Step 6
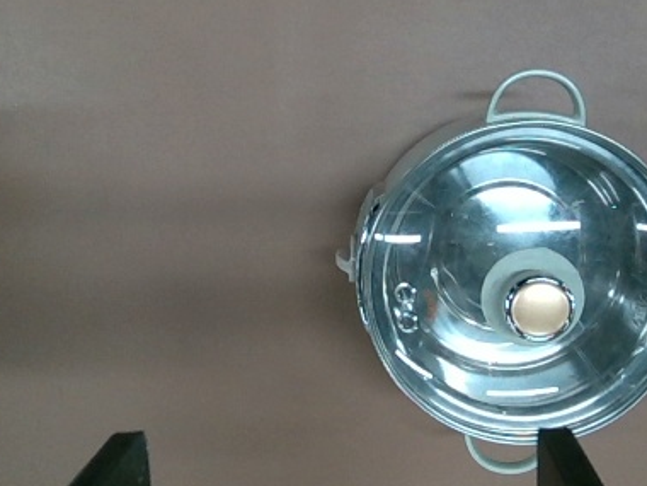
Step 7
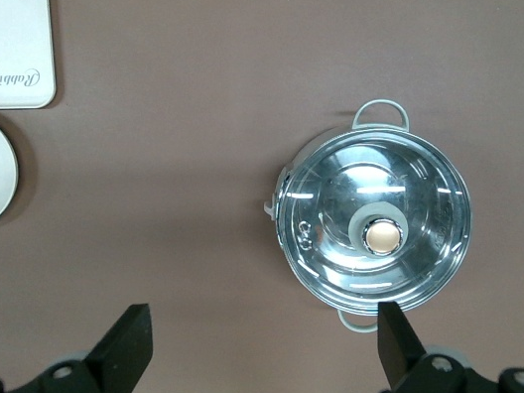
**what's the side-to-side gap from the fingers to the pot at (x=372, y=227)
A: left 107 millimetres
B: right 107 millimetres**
B

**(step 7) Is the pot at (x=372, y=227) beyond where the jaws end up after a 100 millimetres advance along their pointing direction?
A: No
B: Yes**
B

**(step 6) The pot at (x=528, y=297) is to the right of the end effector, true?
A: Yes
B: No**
A

